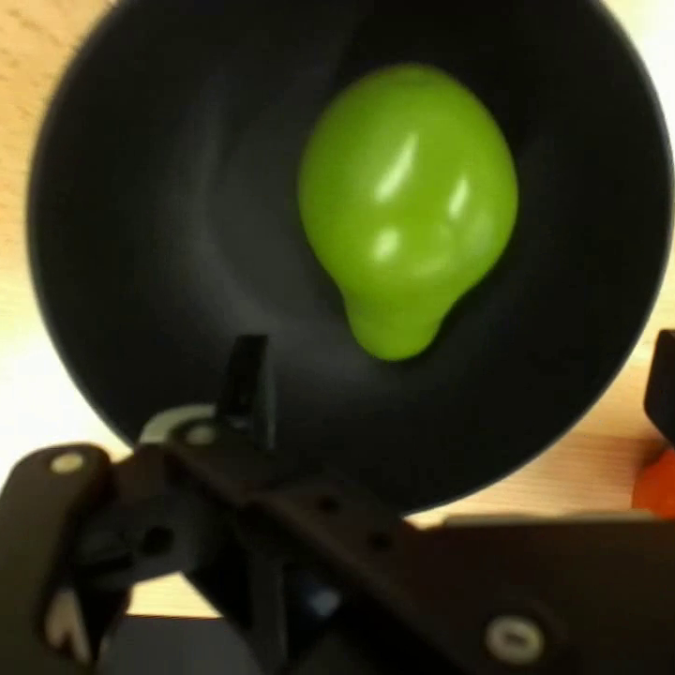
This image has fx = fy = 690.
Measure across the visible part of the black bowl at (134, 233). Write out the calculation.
Real size ≈ 16.8 cm
Edges: (30, 256), (666, 256)
Size in the image = 666 − 30 = 636 px
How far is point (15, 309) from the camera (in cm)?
24.4
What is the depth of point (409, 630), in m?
0.07
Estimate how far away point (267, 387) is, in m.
0.14
